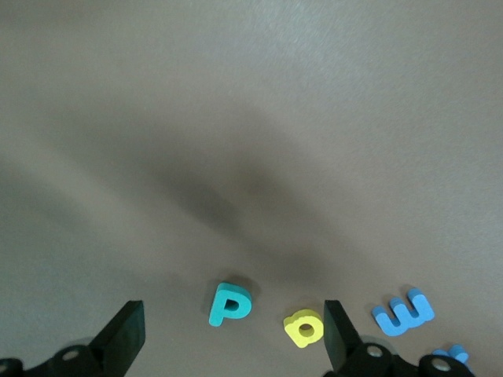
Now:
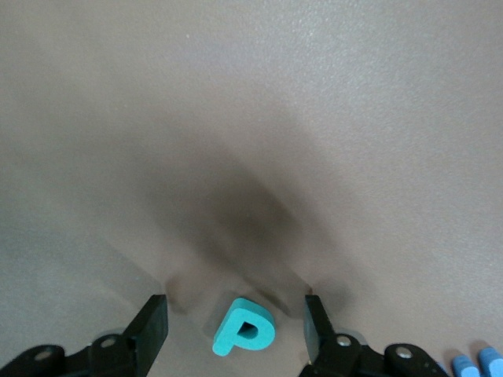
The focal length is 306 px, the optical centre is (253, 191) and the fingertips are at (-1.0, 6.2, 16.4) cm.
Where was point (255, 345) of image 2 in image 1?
[238, 315]
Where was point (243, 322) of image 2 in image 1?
[227, 299]
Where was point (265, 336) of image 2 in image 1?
[244, 307]
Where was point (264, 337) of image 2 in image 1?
[244, 308]
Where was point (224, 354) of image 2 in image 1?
[218, 325]
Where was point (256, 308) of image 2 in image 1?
[235, 288]
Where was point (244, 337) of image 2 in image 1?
[230, 310]
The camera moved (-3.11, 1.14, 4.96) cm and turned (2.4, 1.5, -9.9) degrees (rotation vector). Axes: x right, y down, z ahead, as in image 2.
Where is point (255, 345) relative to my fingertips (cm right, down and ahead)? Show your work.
In image 1: (238, 315)
Lens distortion: small
With the camera's turn undone = (238, 315) rotated by (-2.4, -1.5, 9.9) degrees = (207, 325)
Parallax in x = 207 - 255 = -48 px
Pixels from centre = 207 - 253 = -46 px
Depth = (focal length · move right - pixels from centre · move ahead) / parallax = (306 · (-3.11) - (-46) · 4.96) / (-48) = (-951.66 - (-228.16)) / (-48) = -723.5 / (-48) = 15.1 cm
Right of the camera = (x - centre x) · depth / focal length = (255 - 253) · 15.1 / 306 = 0.1 cm
Down from the camera = (y - centre y) · depth / focal length = (345 - 191) · 15.1 / 306 = 7.6 cm
From the fingertips = (right, down, depth) - fingertips = (0.1, 7.6, 15.1) - (-1.0, 6.2, 16.4) = (1.1, 1.4, -1.3) cm
Between the fingers? maybe
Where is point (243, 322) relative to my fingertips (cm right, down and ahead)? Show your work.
In image 1: (227, 299)
Lens distortion: small
With the camera's turn undone = (227, 299) rotated by (-2.4, -1.5, 9.9) degrees = (199, 307)
Parallax in x = 199 - 243 = -44 px
Pixels from centre = 199 - 253 = -54 px
Depth = (focal length · move right - pixels from centre · move ahead) / parallax = (306 · (-3.11) - (-54) · 4.96) / (-44) = (-951.66 - (-267.84)) / (-44) = -683.82 / (-44) = 15.5 cm
Right of the camera = (x - centre x) · depth / focal length = (243 - 253) · 15.5 / 306 = -0.5 cm
Down from the camera = (y - centre y) · depth / focal length = (322 - 191) · 15.5 / 306 = 6.6 cm
From the fingertips = (right, down, depth) - fingertips = (-0.5, 6.6, 15.5) - (-1.0, 6.2, 16.4) = (0.5, 0.4, -0.9) cm
Between the fingers? yes
